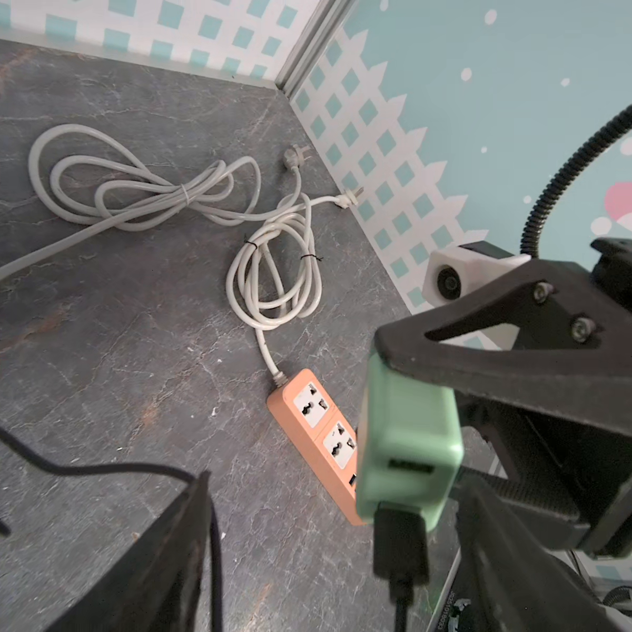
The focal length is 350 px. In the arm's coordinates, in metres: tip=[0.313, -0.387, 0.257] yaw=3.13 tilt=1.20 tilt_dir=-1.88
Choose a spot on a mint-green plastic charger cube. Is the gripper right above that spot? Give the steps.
Mint-green plastic charger cube: at (411, 451)
Where the gripper would land: (131, 556)
Offset right in the image ≈ 0.016 m
Offset up in the image ≈ 0.012 m
Image right, in the arm's axes = (cos(yaw), sin(yaw)) = (cos(3.13), sin(3.13)) = (-1.000, 0.012)
Image up, in the arm's axes = (-sin(yaw), cos(yaw)) = (-0.012, -1.000)
Move = offset right · image right + offset up · image up = 0.016 · (-1.000, 0.012) + 0.012 · (-0.012, -1.000) = (-0.016, -0.012) m
New position = tip + move = (0.313, -0.387) + (-0.016, -0.012) = (0.297, -0.399) m
Distance to move = √((-0.016)² + (-0.012)²) = 0.02000 m
Lined up (within 0.02 m)? 0.02000 ≥ 0.02, so no
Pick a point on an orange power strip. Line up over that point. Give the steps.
Orange power strip: at (302, 406)
Where the gripper would land: (131, 556)
Offset right in the image ≈ 0.116 m
Offset up in the image ≈ 0.118 m
Image right, in the arm's axes = (cos(yaw), sin(yaw)) = (cos(3.13), sin(3.13)) = (-1.000, 0.012)
Image up, in the arm's axes = (-sin(yaw), cos(yaw)) = (-0.012, -1.000)
Move = offset right · image right + offset up · image up = 0.116 · (-1.000, 0.012) + 0.118 · (-0.012, -1.000) = (-0.117, -0.117) m
New position = tip + move = (0.313, -0.387) + (-0.117, -0.117) = (0.196, -0.504) m
Distance to move = √((-0.117)² + (-0.117)²) = 0.165 m
Lined up before moving (within 0.02 m)? 0.165 ≥ 0.02, so no
